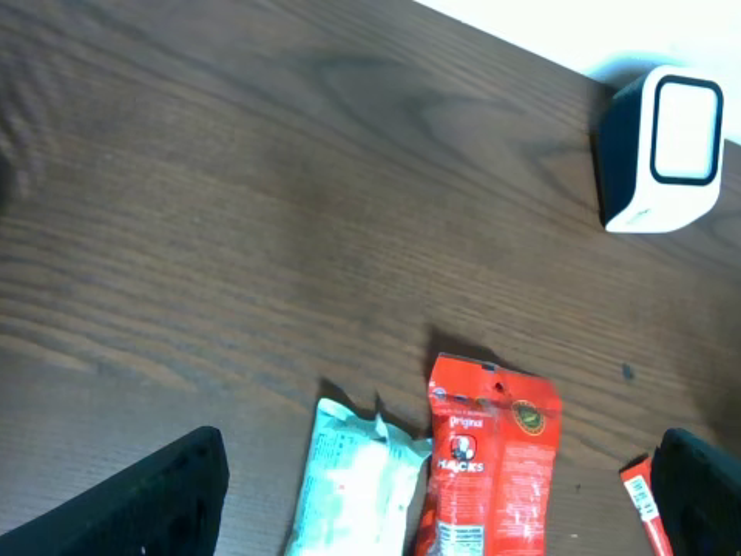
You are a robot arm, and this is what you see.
side-to-side offset of the larger red snack packet seen at (496, 403) from fingertips

Right by 43 millimeters.

how far to strafe and how far to raise or lower to aim at the orange-and-white packet seen at (636, 476)

Right by 166 millimeters and down by 255 millimeters.

Tell me if the green packet seen at (365, 454) is further right than the fingers.

No.

tcp to the larger red snack packet seen at (496, 403) along the approach axis, how far

208 millimeters.

